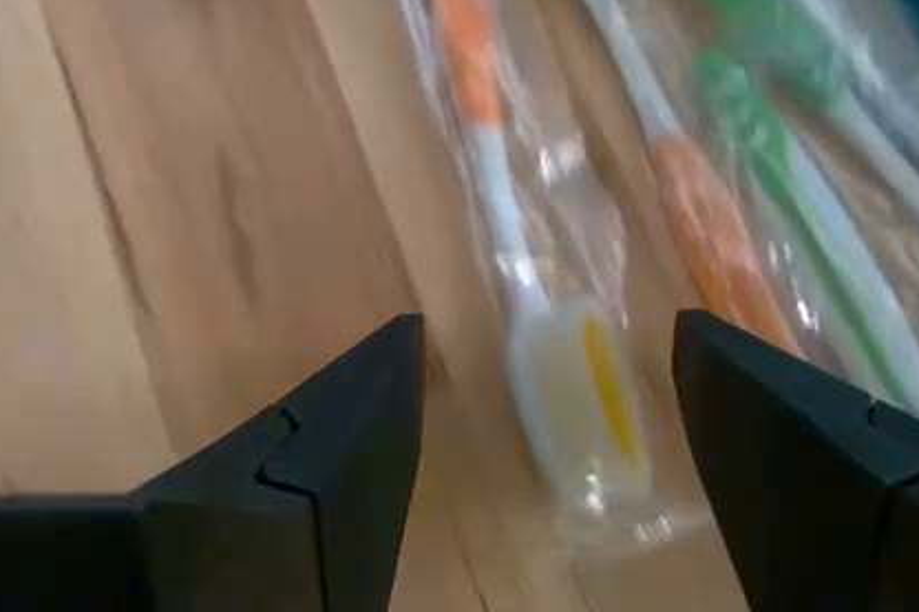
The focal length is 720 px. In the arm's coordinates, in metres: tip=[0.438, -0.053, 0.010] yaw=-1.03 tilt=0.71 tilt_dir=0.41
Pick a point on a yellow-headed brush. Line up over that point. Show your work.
Yellow-headed brush: at (595, 387)
Where the gripper would land: (549, 345)
Gap right in the image: about 0.008 m
Gap up in the image: about -0.006 m
Image right, in the arm's axes = (cos(yaw), sin(yaw)) = (cos(-1.03), sin(-1.03)) = (0.515, -0.857)
Image up, in the arm's axes = (-sin(yaw), cos(yaw)) = (0.857, 0.515)
Move = gap right * image right + gap up * image up = 0.008 * (0.515, -0.857) + (-0.006) * (0.857, 0.515) = (-0.001, -0.010) m
New position = tip + move = (0.438, -0.053) + (-0.001, -0.010) = (0.437, -0.063) m
Distance to move = sqrt((-0.001)^2 + (-0.010)^2) = 0.010 m
Lined up already (within 0.02 m)? 0.010 < 0.02, so yes
